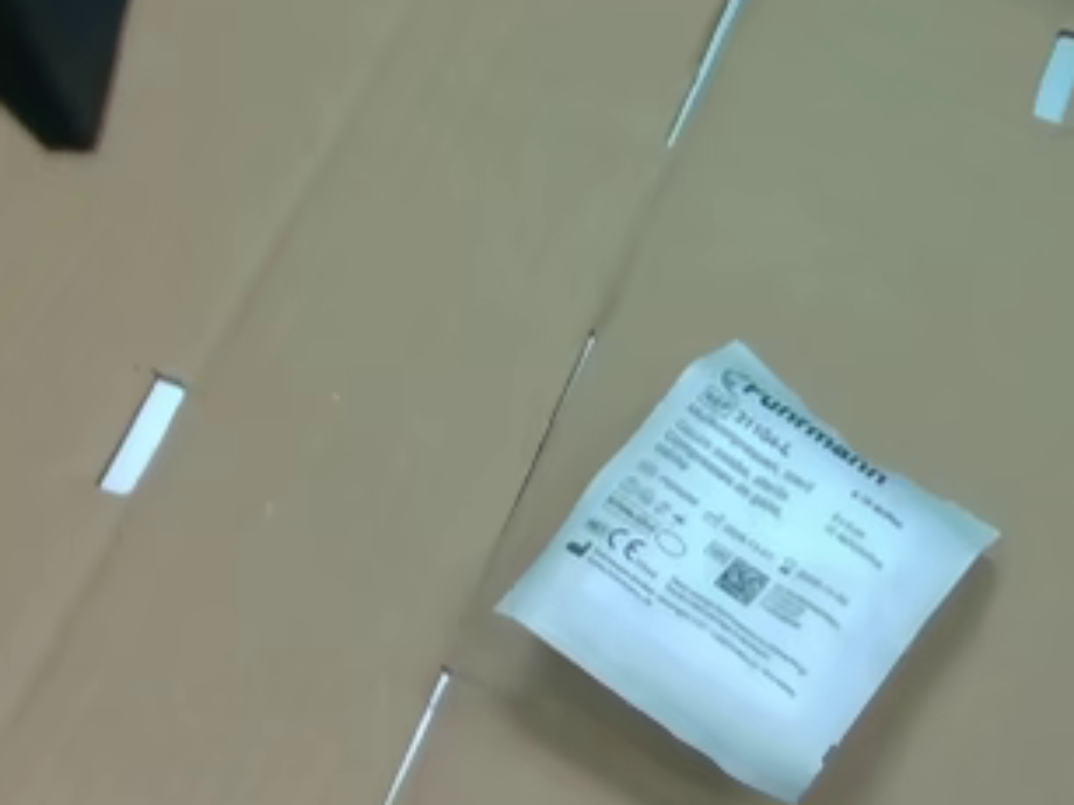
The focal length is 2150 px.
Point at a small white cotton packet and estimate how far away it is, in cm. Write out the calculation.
Pixel: (739, 572)
Opposite edges: (606, 466), (887, 676)
Size in the image = √((887 - 606)² + (676 - 466)²) = 351 px
Actual size ≈ 6.9 cm
Distance from the camera = focal length × actual size / size in the image = 2150 × 6.9 / 351 = 42.3 cm
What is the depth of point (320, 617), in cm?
44.3
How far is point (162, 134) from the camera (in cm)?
49.9
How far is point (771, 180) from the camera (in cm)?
50.5
